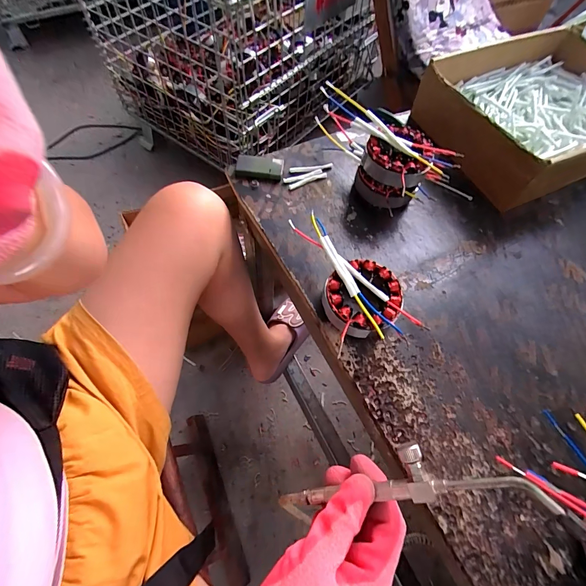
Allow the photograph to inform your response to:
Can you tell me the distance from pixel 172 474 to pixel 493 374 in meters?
0.42

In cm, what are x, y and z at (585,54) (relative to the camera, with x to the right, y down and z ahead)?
(49.9, -40.7, 57.6)

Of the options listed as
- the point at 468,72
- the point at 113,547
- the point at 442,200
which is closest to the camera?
the point at 113,547

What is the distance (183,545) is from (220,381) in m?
0.55

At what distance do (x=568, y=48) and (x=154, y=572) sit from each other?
3.127ft

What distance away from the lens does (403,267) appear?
1.432ft

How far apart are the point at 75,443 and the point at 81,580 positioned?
108mm

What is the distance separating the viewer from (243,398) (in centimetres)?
89.1

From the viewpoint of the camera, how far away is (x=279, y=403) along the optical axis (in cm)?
88.7

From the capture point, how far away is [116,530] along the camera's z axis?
0.30 m

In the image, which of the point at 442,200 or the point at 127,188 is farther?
the point at 127,188

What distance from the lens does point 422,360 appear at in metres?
0.38

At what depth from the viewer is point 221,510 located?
0.75 metres

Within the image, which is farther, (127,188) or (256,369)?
(127,188)

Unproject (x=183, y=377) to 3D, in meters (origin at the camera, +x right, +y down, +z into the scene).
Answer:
(-0.295, 0.227, 0.909)

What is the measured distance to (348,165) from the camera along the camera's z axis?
1.683ft

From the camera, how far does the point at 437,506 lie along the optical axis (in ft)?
1.03

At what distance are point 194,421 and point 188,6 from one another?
1.39 m

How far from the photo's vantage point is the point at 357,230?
46.1cm

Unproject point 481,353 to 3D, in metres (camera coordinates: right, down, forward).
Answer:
(0.218, 0.070, 0.390)

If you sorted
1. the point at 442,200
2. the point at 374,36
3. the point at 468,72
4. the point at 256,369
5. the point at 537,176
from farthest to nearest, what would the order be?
the point at 374,36 > the point at 256,369 > the point at 468,72 > the point at 442,200 > the point at 537,176

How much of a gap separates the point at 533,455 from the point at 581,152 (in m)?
0.38

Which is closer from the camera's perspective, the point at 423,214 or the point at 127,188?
the point at 423,214
